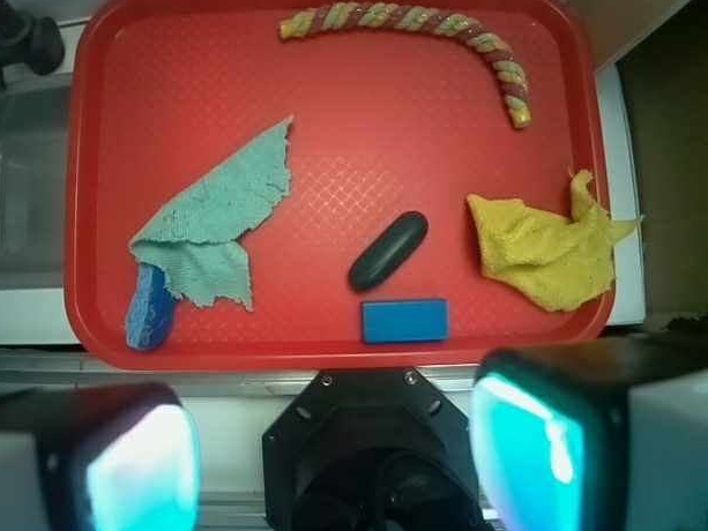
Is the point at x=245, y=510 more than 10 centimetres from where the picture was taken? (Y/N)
Y
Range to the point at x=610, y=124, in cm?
Maybe 31 centimetres.
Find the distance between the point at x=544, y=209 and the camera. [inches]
The camera is 12 inches from the point at x=544, y=209.
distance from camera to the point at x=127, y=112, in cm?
That's 28 centimetres.
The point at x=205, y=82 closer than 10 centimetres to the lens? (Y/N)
N
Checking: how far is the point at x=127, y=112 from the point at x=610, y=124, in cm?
~39 centimetres
